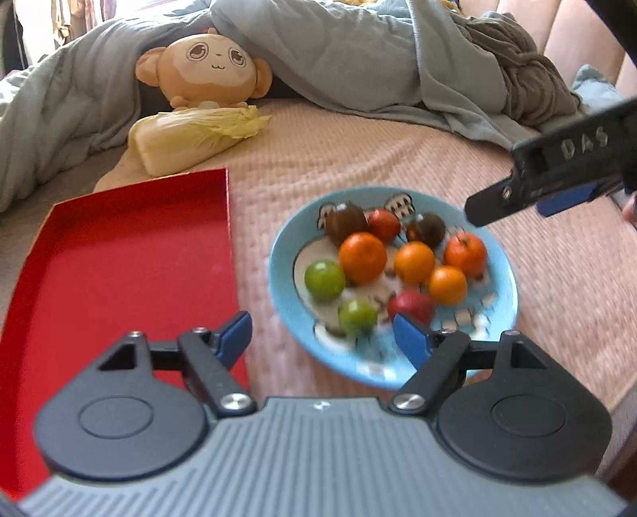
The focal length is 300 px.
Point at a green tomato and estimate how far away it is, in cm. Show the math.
Position in the image: (323, 277)
Edges: (315, 261), (334, 299)
Span in pixels = sqrt((334 - 315)**2 + (299 - 261)**2) = 42 px
Actual span ~ 3.2 cm
Depth = focal length * actual span / span in pixels = 300 * 3.2 / 42 = 22.9 cm
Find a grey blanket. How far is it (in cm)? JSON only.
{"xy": [377, 63], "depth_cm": 44.1}
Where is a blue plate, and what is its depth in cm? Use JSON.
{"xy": [374, 361], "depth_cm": 19.0}
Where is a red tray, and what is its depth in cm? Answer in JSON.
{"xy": [116, 263], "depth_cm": 24.1}
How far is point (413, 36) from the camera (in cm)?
44.3
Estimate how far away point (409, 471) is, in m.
0.039
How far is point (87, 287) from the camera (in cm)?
21.8
